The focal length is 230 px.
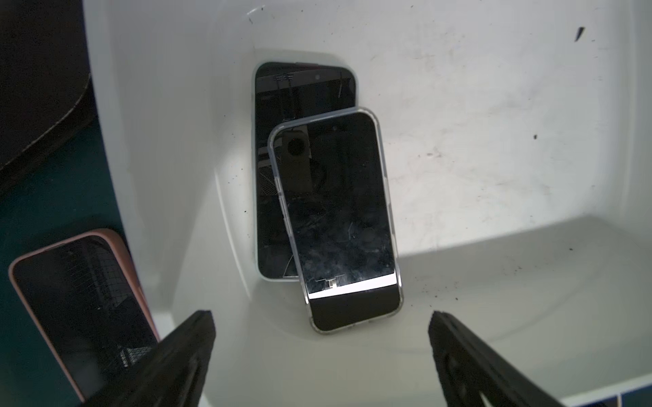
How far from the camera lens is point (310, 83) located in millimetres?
157

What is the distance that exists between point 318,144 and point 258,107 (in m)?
0.048

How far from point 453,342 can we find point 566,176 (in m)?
0.204

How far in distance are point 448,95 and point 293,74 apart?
0.385ft

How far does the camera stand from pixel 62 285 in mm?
167

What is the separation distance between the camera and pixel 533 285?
0.656 ft

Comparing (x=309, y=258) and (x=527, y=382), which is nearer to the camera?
(x=527, y=382)

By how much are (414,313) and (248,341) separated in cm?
13.2

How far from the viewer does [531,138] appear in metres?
0.184

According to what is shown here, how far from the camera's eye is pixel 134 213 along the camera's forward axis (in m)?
0.096

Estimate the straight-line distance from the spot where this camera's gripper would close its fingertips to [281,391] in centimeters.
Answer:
7.9

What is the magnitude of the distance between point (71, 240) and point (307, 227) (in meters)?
0.171

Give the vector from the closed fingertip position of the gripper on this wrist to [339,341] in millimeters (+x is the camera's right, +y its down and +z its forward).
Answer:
(13, 50, 75)

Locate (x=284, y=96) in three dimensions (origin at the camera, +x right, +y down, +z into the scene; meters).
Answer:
(-0.026, -0.064, 0.155)

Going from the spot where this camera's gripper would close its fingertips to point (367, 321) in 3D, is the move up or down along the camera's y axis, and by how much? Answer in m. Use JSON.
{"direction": "down", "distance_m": 0.039}

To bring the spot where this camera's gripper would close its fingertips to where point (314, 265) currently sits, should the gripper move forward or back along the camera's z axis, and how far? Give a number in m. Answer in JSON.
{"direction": "forward", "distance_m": 0.067}

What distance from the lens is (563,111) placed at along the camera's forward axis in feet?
0.602

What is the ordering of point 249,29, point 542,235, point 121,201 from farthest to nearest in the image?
point 542,235, point 249,29, point 121,201

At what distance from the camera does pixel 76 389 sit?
17.8 cm

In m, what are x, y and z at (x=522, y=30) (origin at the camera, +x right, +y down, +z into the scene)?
(0.152, -0.119, 0.172)

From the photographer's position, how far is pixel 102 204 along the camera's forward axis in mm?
167

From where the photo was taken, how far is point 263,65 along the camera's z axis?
15.5 centimetres

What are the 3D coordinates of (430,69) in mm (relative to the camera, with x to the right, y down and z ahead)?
(80, -90, 170)

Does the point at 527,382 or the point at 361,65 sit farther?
the point at 361,65

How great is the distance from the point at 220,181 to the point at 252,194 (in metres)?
0.023

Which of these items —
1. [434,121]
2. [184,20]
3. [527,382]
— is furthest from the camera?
[434,121]
